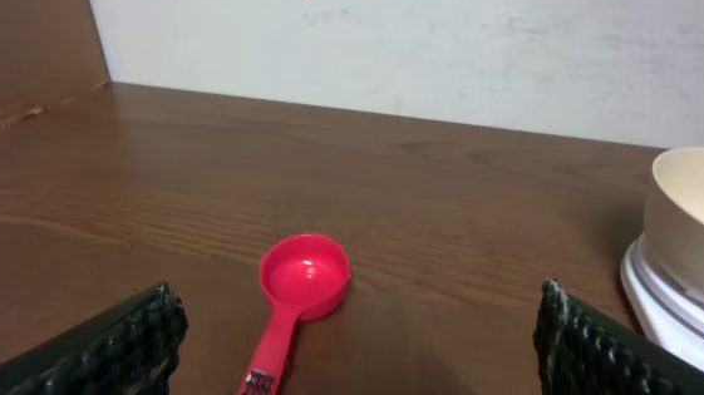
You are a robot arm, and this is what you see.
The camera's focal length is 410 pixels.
[request] my fingertips and the scale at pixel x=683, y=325, less than 500 millimetres apart? Yes or no?
[reply] yes
[request] Figure out the distance from the fingertips to the scoop at pixel x=304, y=263.
[reply] 231 millimetres
